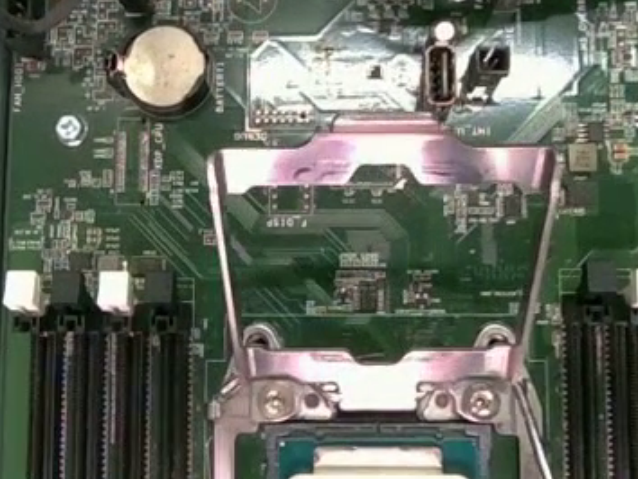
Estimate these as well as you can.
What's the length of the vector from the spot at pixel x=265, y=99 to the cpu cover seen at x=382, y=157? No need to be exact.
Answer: I'd say 3 cm.
